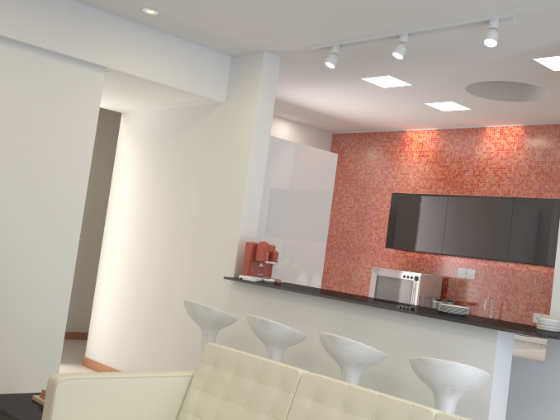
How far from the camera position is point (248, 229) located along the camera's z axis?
20.7ft

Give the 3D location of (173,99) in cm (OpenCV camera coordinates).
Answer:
(-100, -104, 687)

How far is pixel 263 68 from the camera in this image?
20.8ft

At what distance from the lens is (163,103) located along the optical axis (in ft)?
23.5

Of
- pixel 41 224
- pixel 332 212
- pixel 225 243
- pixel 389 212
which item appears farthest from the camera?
pixel 332 212

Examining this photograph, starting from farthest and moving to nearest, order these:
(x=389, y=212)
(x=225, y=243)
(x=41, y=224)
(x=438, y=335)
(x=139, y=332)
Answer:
(x=389, y=212) → (x=139, y=332) → (x=225, y=243) → (x=41, y=224) → (x=438, y=335)

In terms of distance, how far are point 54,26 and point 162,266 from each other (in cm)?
250

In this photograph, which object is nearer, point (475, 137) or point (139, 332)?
point (139, 332)

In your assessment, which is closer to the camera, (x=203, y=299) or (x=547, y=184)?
(x=203, y=299)

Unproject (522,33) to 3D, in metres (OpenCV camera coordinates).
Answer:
(1.68, -1.22, 5.01)

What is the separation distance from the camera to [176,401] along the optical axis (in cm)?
399

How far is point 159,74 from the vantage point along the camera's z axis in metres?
6.20

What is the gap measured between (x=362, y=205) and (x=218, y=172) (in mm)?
3279

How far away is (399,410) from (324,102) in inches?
216

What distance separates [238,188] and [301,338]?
5.65ft

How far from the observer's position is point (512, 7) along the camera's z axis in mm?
4567

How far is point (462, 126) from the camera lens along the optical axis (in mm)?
8417

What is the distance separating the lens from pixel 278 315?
5756mm

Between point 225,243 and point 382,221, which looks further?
point 382,221

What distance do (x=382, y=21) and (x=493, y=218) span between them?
3194mm

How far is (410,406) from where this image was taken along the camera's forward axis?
3024 mm

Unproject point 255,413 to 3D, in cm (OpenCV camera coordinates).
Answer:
(-12, 100, 361)

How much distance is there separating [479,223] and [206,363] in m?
4.51
